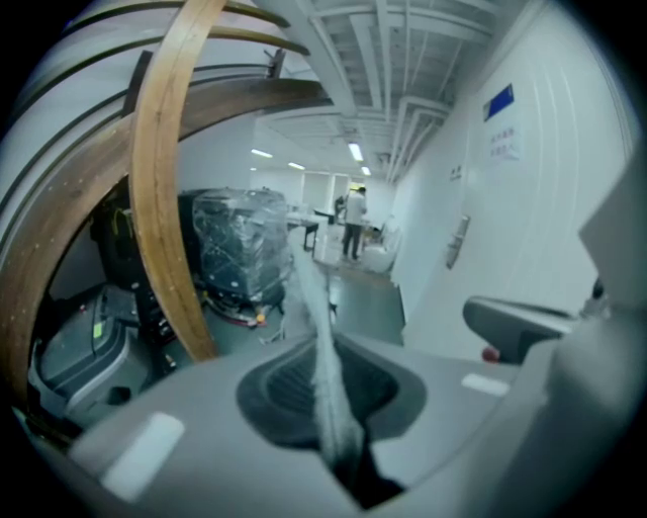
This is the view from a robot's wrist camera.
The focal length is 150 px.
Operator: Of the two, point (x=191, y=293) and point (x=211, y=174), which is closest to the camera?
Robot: point (x=191, y=293)
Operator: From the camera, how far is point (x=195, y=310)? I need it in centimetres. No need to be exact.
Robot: 54 cm
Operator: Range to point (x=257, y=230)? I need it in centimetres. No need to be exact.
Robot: 96 cm
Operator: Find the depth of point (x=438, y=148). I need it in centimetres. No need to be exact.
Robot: 129 cm
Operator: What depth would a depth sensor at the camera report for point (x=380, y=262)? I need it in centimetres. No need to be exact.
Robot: 300 cm
